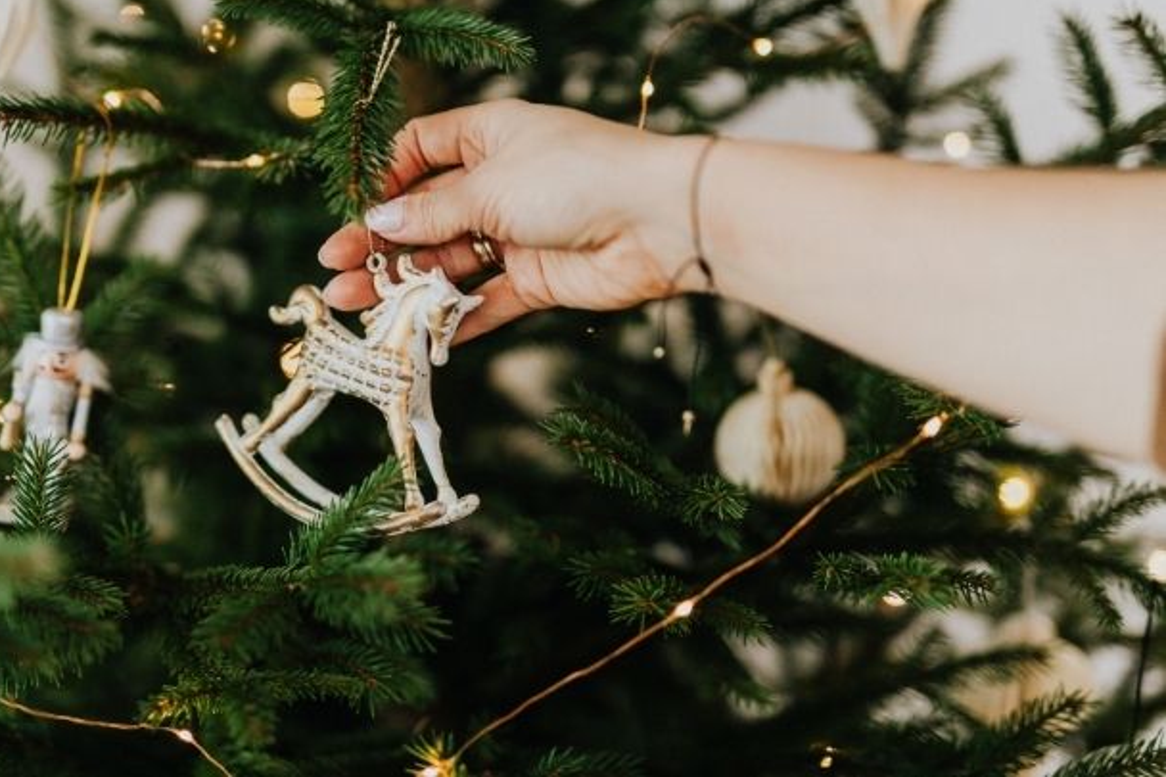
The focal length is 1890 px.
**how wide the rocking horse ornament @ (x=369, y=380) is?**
10.0cm

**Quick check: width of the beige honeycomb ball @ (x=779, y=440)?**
5.7cm

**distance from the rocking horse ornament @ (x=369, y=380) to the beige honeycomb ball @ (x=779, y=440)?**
23.5cm

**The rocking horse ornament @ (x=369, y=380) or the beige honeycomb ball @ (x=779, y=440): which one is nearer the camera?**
the rocking horse ornament

